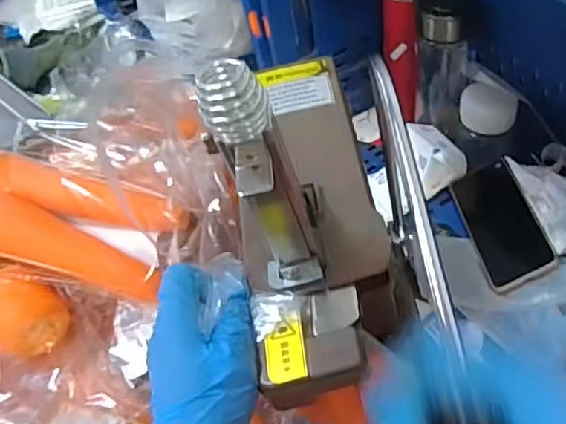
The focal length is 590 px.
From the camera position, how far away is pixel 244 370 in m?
0.342

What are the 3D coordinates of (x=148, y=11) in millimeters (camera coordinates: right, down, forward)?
(-207, -326, 1007)

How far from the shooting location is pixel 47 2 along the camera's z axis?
1274mm

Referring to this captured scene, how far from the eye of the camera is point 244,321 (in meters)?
0.360

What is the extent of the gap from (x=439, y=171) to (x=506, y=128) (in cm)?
10.1

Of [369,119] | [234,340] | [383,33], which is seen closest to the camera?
[234,340]

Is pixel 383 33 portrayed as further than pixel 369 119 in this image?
No

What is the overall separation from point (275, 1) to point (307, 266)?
0.388 meters

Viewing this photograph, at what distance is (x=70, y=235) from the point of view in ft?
1.750

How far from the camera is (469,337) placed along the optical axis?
604 millimetres

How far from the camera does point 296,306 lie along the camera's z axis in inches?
14.57

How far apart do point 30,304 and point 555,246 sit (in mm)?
483

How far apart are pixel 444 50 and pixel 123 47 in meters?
0.563

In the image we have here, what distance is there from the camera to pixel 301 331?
35.6 centimetres

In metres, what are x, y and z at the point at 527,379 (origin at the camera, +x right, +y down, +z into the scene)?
(0.240, 0.166, 0.550)

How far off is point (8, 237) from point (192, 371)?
250 mm

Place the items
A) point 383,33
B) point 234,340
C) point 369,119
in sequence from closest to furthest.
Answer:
point 234,340 → point 383,33 → point 369,119

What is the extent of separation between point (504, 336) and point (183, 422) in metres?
0.367

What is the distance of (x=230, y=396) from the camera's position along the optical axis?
33.5cm

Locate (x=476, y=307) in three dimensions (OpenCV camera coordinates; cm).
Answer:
(20.3, 10.1, 59.2)

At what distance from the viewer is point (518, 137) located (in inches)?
26.30

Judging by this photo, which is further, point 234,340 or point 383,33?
point 383,33
